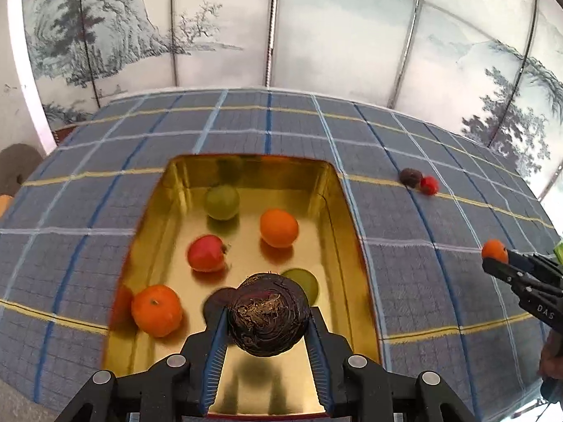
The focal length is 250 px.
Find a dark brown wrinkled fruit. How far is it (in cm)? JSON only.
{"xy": [269, 309], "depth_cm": 10.5}
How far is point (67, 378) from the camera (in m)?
0.146
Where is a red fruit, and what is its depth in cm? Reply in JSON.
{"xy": [205, 255], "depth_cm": 20.4}
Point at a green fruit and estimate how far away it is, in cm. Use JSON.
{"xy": [222, 199], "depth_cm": 24.0}
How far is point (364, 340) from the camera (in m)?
0.160
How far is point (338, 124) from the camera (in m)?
0.428
